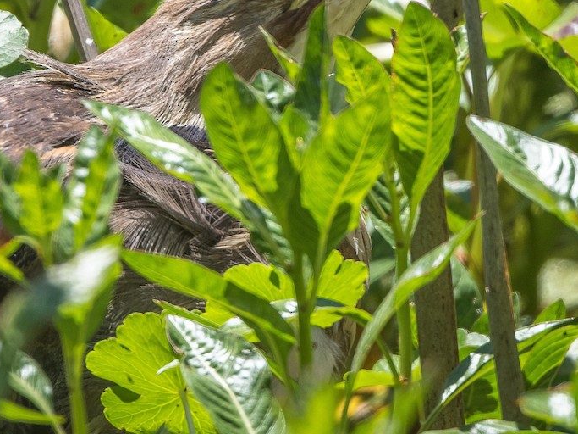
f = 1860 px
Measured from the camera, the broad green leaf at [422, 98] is 0.506m away.
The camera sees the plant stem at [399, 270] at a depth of 0.518m.
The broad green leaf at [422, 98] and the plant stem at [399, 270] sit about 0.050m from each other.
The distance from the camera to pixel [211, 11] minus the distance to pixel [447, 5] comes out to 0.173m.
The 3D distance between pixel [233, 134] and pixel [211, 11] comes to 0.261m.
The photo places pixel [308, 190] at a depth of 0.479m.
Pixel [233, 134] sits 0.482m from the camera.
